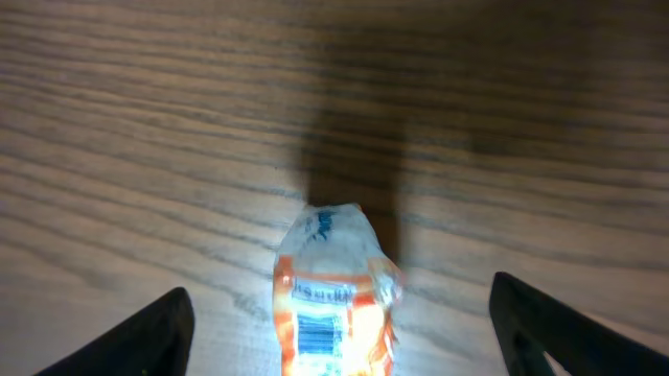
**What forward advance puts the fingertips level with the orange-and-white packet near (338, 278)?**
approximately 0.5cm

**The orange-and-white packet near (338, 278) is the target. How far do I shift sideways and vertically to align?**
right by 0.2cm, up by 0.7cm

